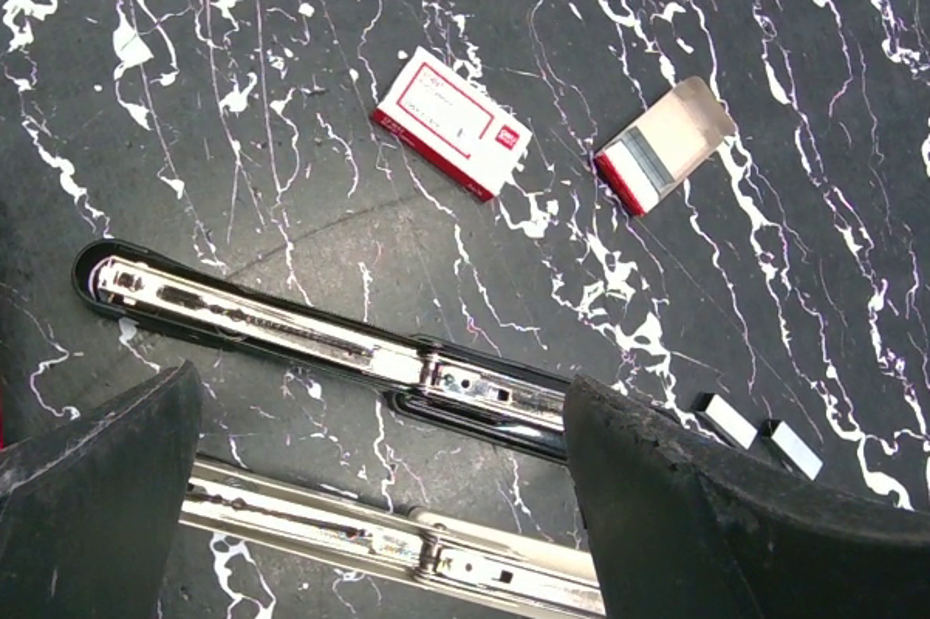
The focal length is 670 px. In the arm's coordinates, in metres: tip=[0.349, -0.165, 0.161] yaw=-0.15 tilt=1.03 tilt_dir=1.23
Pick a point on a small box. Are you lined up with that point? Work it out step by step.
Small box: pixel (438, 112)
Spot straight below the gripper: (278, 385)
Gap right in the image ≈ 0.069 m
Gap up in the image ≈ 0.125 m
Image right, in the arm's axes = (cos(yaw), sin(yaw)) = (cos(-0.15), sin(-0.15)) = (0.989, -0.149)
Image up, in the arm's axes = (-sin(yaw), cos(yaw)) = (0.149, 0.989)
Move = gap right * image right + gap up * image up = 0.069 * (0.989, -0.149) + 0.125 * (0.149, 0.989) = (0.087, 0.113) m
Target = tip + move = (0.349, -0.165) + (0.087, 0.113) = (0.436, -0.052) m
Distance to move = sqrt(0.087^2 + 0.113^2) = 0.143 m
Lined up (within 0.02 m)? 0.143 >= 0.02, so no
